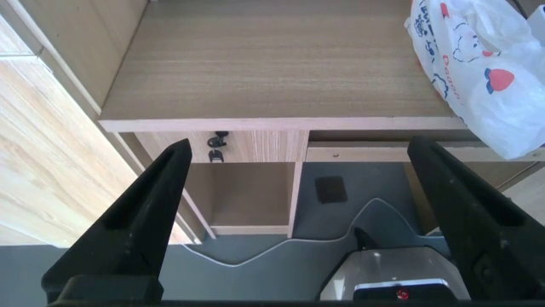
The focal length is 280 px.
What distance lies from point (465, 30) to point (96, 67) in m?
0.516

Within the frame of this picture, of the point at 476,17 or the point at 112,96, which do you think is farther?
the point at 476,17

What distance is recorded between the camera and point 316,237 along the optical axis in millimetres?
1028

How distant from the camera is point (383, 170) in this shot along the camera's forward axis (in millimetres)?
1173

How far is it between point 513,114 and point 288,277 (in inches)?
31.79

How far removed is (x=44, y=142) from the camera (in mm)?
451

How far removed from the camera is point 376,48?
0.502 metres

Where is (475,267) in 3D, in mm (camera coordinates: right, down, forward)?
(64, 33, 88)

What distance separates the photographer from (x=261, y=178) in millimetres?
1028

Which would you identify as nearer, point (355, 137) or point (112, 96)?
point (112, 96)

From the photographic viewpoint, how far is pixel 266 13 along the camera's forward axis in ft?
1.830

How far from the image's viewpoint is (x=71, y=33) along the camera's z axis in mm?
359

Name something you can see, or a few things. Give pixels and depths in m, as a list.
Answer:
- counter [264, 77]: 0.456 m

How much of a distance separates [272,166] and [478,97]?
760mm

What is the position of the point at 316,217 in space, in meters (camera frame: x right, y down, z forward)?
(0.165, 0.215, 1.067)

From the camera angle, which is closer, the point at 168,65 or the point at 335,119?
the point at 335,119

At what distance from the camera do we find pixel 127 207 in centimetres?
9.1

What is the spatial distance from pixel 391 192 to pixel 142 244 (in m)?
1.159
